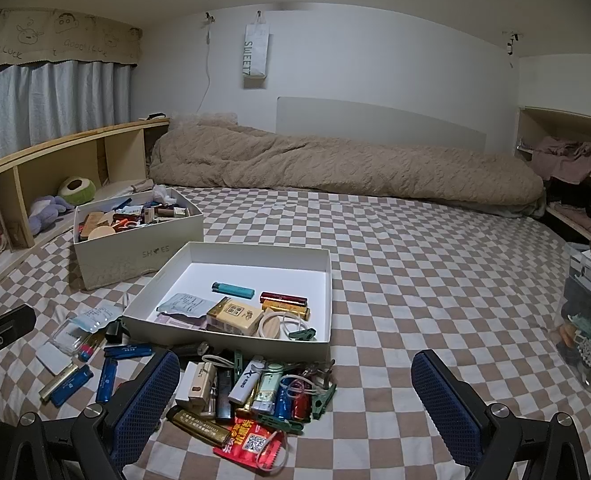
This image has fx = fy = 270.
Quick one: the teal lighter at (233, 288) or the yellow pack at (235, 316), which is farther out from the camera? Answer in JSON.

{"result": "teal lighter"}

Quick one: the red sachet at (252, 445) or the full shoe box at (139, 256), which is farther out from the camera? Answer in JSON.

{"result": "full shoe box"}

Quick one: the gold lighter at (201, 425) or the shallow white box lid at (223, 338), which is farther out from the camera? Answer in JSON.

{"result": "shallow white box lid"}

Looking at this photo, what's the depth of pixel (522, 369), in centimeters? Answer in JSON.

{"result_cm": 29.7}

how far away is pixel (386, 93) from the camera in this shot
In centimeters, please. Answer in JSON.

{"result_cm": 120.6}

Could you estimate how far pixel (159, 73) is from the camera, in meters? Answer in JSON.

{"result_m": 1.218}

